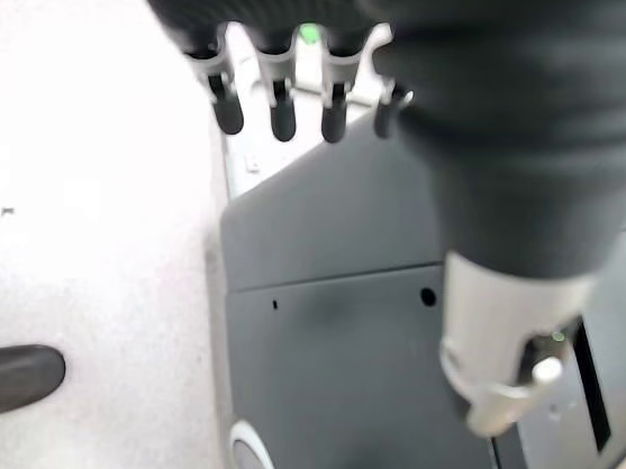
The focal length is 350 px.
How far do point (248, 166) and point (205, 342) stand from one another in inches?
10.68

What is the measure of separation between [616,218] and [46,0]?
2.410ft

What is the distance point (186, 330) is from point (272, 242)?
0.727 feet

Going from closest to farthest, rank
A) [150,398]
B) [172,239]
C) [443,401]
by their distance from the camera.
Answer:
[443,401] < [150,398] < [172,239]

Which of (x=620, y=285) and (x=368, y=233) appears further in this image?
(x=620, y=285)

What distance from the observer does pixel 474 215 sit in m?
0.068

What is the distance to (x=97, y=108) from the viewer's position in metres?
0.525

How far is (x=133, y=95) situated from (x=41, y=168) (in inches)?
6.80

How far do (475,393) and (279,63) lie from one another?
0.128 m

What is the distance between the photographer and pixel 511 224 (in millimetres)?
65

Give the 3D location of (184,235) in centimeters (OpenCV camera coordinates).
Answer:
(-19.0, 0.2, 52.8)

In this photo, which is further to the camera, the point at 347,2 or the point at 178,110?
the point at 178,110

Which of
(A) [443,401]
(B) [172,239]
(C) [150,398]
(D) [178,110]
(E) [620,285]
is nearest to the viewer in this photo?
(A) [443,401]

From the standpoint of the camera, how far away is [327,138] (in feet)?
0.583

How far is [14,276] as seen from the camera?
0.419 meters

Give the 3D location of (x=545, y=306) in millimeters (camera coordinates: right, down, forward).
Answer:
(49, 15, 73)

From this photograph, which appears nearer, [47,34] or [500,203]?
[500,203]

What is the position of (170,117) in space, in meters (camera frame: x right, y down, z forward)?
(-0.227, -0.186, 0.576)

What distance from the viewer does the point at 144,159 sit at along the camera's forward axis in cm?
53.5

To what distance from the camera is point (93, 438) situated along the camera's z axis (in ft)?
1.337

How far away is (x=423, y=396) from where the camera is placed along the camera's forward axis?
8.06 inches

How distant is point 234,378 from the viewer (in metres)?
0.433

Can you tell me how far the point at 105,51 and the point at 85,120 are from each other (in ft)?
0.420
